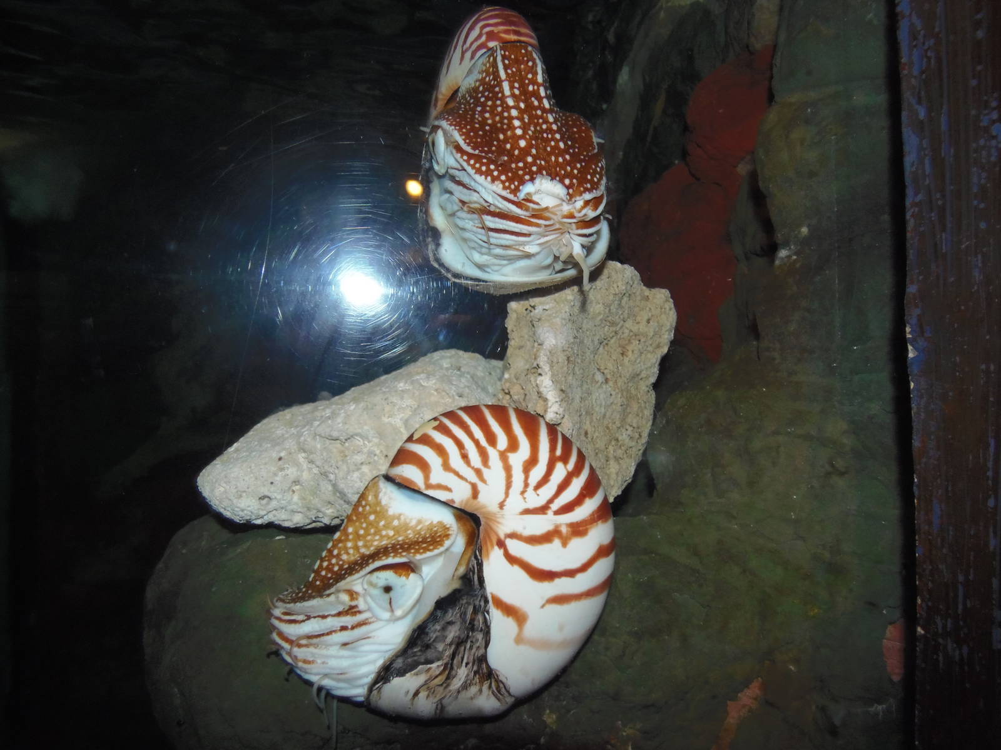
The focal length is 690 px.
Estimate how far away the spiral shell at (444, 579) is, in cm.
42.0
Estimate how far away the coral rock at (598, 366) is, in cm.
54.5
